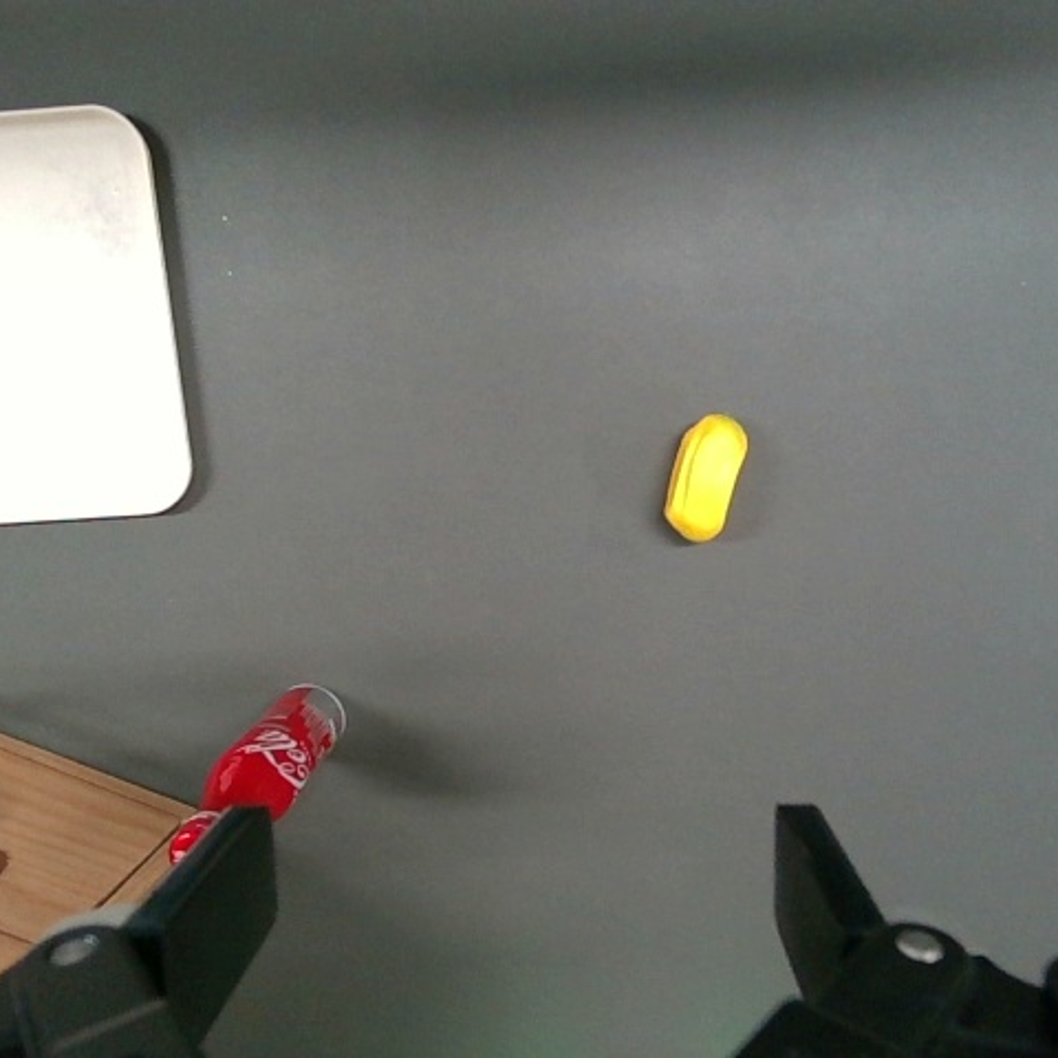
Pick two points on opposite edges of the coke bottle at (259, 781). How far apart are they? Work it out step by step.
Real size ≈ 5.3 cm
Edges: (221, 754), (291, 804)
Size in the image = √((291 − 221)² + (804 − 754)²) = 86 px
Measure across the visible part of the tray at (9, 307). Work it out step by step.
Real size ≈ 27.3 cm
Edges: (1, 113), (25, 524)
Size in the image = √((25 − 1)² + (524 − 113)²) = 412 px
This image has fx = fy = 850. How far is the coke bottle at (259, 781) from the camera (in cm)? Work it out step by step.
Depth = focal length × real size ÷ size in the image = 850 × 5.3 ÷ 86 = 52.4 cm
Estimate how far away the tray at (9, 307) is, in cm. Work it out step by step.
Depth = focal length × real size ÷ size in the image = 850 × 27.3 ÷ 412 = 56.3 cm
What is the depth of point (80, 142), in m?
0.55
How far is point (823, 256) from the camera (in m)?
0.56
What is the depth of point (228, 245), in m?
0.56
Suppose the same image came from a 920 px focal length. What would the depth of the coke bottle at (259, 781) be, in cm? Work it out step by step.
Depth = focal length × real size ÷ size in the image = 920 × 5.3 ÷ 86 = 56.7 cm
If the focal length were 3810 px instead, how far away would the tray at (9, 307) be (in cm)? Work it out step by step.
Depth = focal length × real size ÷ size in the image = 3810 × 27.3 ÷ 412 = 252.5 cm
